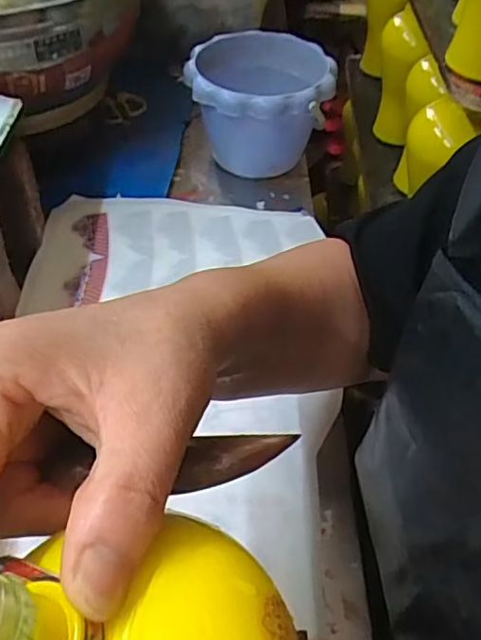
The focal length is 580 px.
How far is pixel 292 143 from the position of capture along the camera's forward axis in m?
0.620

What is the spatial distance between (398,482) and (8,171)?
1.231 ft

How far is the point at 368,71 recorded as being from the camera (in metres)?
0.995

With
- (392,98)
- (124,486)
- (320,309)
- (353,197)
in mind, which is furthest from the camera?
(353,197)

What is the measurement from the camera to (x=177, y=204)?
61.2cm

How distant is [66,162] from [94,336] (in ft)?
1.641

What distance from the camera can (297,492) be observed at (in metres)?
0.417

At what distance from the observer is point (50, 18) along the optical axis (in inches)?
19.31

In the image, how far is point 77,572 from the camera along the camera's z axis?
0.141m

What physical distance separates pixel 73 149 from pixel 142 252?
14.9 cm

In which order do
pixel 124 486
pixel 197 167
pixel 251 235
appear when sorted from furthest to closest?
pixel 197 167
pixel 251 235
pixel 124 486

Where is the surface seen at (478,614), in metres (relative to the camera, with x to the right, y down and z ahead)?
(0.100, 0.123, 0.248)

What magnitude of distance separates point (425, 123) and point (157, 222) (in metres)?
0.301

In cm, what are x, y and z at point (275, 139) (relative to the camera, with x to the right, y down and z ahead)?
(3.6, -18.9, 60.0)

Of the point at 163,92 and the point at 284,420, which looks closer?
the point at 284,420

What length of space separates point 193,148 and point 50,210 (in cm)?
20.7

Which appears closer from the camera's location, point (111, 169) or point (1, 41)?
point (1, 41)

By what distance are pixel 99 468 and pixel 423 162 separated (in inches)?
22.65

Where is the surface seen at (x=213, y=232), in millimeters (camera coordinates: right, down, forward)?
(-29, -92, 607)

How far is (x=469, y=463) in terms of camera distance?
0.247 metres

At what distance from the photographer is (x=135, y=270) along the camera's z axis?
569mm

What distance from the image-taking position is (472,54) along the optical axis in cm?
51.8

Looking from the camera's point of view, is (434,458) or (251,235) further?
(251,235)
